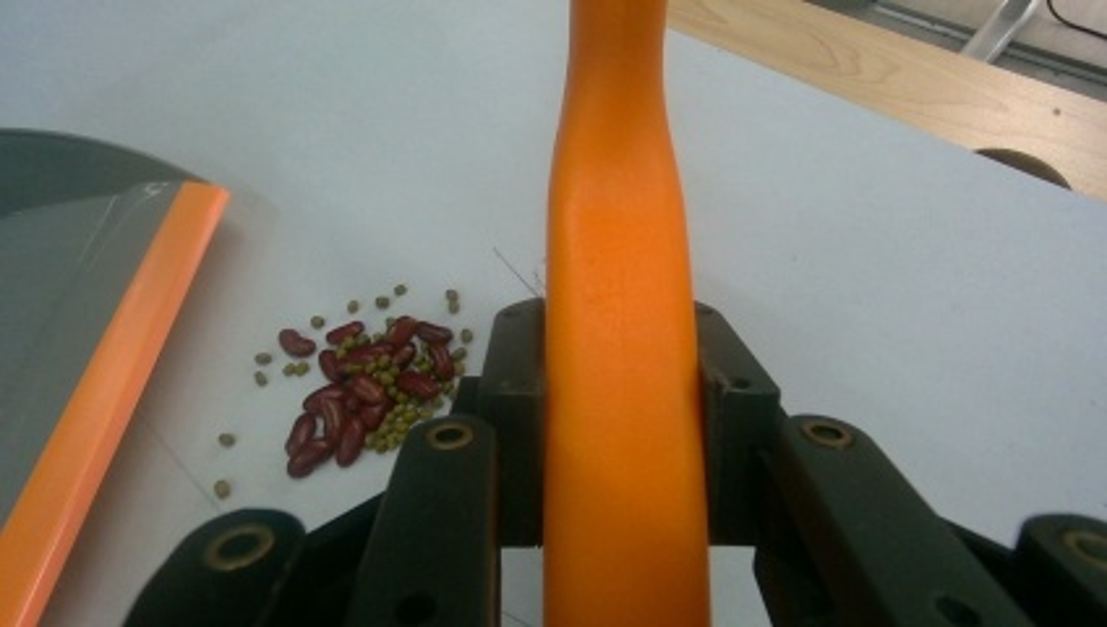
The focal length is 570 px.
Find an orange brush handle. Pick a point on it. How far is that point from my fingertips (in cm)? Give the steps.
Where the fingertips would meet: pixel (597, 346), depth ≈ 11.2 cm
Orange brush handle: pixel (625, 534), depth ≈ 7.3 cm
Ahead = object depth - fingertip depth = 7.3 - 11.2 = -3.9 cm
Right of the fingertips ≈ 0.1 cm
Down from the fingertips ≈ 2.2 cm
Total distance = sqrt(ahead^2 + right^2 + down^2) = sqrt((-3.9)^2 + 0.1^2 + 2.2^2) = 4.5 cm
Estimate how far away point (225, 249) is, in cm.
23.5
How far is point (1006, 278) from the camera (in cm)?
21.3
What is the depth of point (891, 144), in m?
0.252
